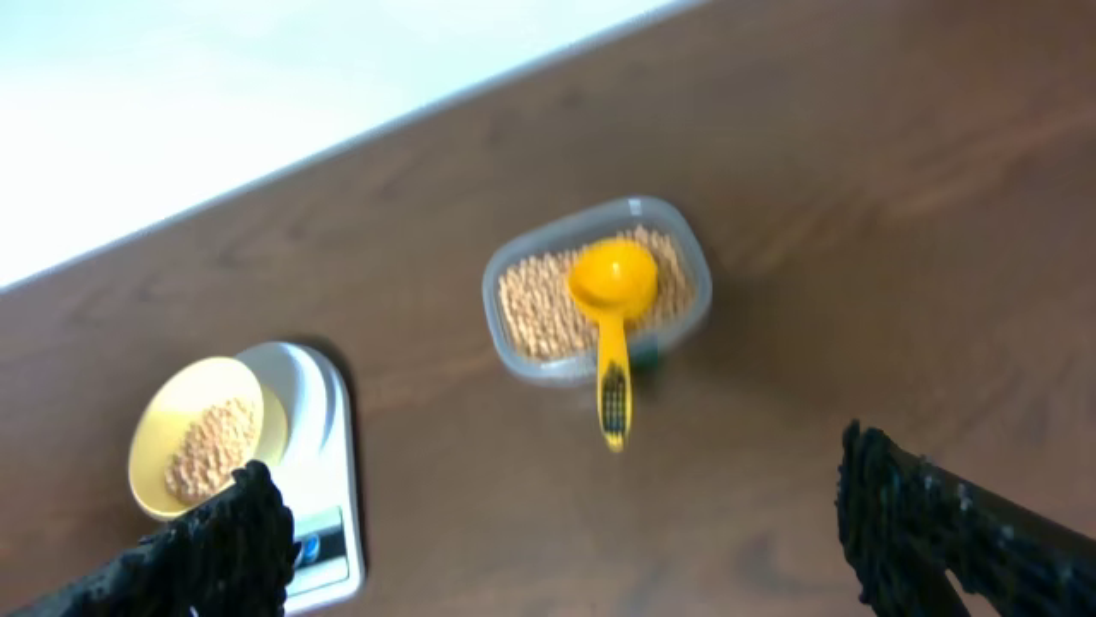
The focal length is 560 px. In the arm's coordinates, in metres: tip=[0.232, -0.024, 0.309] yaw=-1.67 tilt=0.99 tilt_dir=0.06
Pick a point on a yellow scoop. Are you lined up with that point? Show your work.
Yellow scoop: pixel (613, 273)
Going straight down, the gripper lands at: (661, 606)
Gap right in the picture: about -0.008 m
Gap up in the picture: about 0.216 m
Picture right, in the arm's axes = (cos(yaw), sin(yaw)) = (cos(-1.67), sin(-1.67)) = (-0.099, -0.995)
Picture up, in the arm's axes = (-sin(yaw), cos(yaw)) = (0.995, -0.099)
Move = gap right * picture right + gap up * picture up = -0.008 * (-0.099, -0.995) + 0.216 * (0.995, -0.099) = (0.216, -0.013) m
New position = tip + move = (0.232, -0.024) + (0.216, -0.013) = (0.448, -0.037) m
Length of the move = sqrt(0.216^2 + (-0.013)^2) = 0.216 m
Lined up (within 0.02 m)? 0.216 >= 0.02, so no
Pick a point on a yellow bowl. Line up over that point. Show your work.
Yellow bowl: pixel (218, 379)
Going straight down, the gripper lands at: (661, 606)
Gap right in the picture: about -0.338 m
Gap up in the picture: about 0.163 m
Picture right, in the arm's axes = (cos(yaw), sin(yaw)) = (cos(-1.67), sin(-1.67)) = (-0.099, -0.995)
Picture up, in the arm's axes = (-sin(yaw), cos(yaw)) = (0.995, -0.099)
Move = gap right * picture right + gap up * picture up = -0.338 * (-0.099, -0.995) + 0.163 * (0.995, -0.099) = (0.196, 0.320) m
New position = tip + move = (0.232, -0.024) + (0.196, 0.320) = (0.428, 0.296) m
Length of the move = sqrt(0.196^2 + 0.320^2) = 0.375 m
Already lined up (within 0.02 m)? 0.375 >= 0.02, so no
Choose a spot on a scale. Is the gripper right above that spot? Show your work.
Scale: pixel (291, 367)
Going straight down, the gripper lands at: (661, 606)
Gap right in the picture: about -0.291 m
Gap up in the picture: about 0.181 m
Picture right, in the arm's axes = (cos(yaw), sin(yaw)) = (cos(-1.67), sin(-1.67)) = (-0.099, -0.995)
Picture up, in the arm's axes = (-sin(yaw), cos(yaw)) = (0.995, -0.099)
Move = gap right * picture right + gap up * picture up = -0.291 * (-0.099, -0.995) + 0.181 * (0.995, -0.099) = (0.209, 0.272) m
New position = tip + move = (0.232, -0.024) + (0.209, 0.272) = (0.441, 0.248) m
Length of the move = sqrt(0.209^2 + 0.272^2) = 0.343 m
Lined up (within 0.02 m)? 0.343 >= 0.02, so no
